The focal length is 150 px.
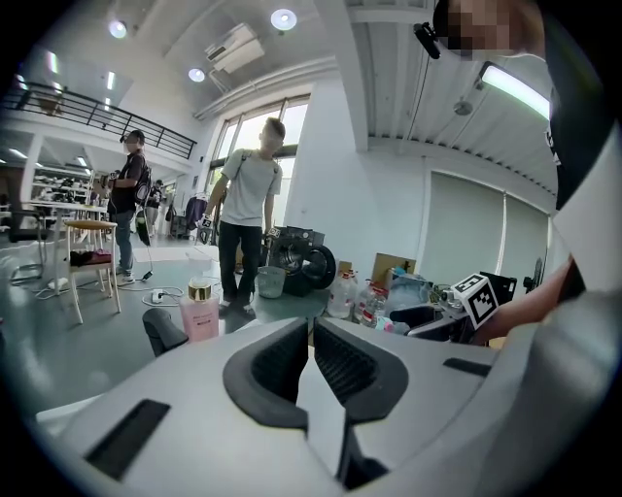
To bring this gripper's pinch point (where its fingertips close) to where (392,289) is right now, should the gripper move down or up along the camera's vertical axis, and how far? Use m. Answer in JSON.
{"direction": "down", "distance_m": 0.499}

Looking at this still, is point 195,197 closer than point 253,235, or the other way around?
point 253,235

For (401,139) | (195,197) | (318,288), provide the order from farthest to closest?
1. (195,197)
2. (401,139)
3. (318,288)

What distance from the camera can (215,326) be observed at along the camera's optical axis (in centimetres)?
22.7

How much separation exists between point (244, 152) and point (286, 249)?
151.0cm

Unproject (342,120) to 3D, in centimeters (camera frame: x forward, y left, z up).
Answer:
(240.1, -65.1, 254.8)

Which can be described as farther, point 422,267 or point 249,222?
point 422,267

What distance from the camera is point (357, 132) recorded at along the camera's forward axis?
1.826 m

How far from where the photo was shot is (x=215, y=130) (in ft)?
12.835

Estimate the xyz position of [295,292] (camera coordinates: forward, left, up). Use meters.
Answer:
(1.887, 0.190, -0.611)

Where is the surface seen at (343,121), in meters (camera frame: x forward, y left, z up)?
(2.394, -0.667, 2.515)

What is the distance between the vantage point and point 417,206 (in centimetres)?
204.7

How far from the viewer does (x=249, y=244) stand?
1.244m

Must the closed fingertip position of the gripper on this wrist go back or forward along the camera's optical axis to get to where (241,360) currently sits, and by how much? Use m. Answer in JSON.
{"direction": "back", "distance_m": 0.043}

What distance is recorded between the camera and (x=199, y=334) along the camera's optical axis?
7.61 inches

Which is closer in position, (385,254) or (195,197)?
(385,254)

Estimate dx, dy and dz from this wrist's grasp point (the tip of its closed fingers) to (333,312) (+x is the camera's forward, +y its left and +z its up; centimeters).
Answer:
(161.2, -28.3, -76.2)

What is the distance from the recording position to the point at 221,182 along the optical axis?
0.989 m

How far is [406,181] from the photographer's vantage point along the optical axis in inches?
82.09

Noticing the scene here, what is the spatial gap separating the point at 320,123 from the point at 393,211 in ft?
7.729

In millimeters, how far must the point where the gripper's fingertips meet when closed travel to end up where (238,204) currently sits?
1219

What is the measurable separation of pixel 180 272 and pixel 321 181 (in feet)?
9.141

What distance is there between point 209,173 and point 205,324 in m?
5.965

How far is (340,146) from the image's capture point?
8.002 feet

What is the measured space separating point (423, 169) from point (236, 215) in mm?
2873

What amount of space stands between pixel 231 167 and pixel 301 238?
111.9 cm

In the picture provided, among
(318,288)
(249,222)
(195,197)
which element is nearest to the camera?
(249,222)
